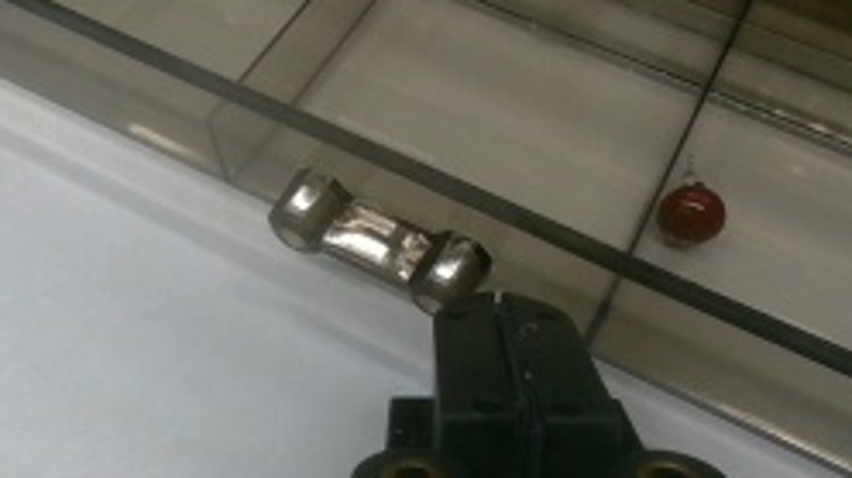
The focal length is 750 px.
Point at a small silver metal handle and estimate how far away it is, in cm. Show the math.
Pixel: (431, 263)
Opposite edges: (282, 196), (474, 287)
Span in the image = √((474 − 282)² + (287 − 196)²) = 212 px
Actual span ≈ 3.4 cm
Distance from the camera = focal length × actual span ÷ span in the image = 750 × 3.4 ÷ 212 = 12.0 cm
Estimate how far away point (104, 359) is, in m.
0.123
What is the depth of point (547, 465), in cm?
7.1
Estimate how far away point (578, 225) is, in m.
0.136
